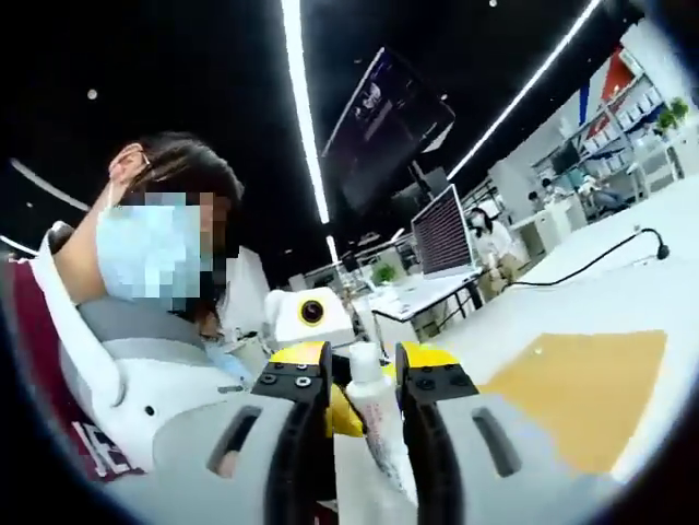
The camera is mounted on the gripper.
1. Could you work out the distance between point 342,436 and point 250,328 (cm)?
400.6
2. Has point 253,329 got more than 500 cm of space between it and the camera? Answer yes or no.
No
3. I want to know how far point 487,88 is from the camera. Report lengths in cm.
259.5
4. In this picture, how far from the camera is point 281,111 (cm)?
211.8
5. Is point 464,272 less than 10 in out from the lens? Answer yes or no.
No
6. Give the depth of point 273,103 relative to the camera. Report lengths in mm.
1985
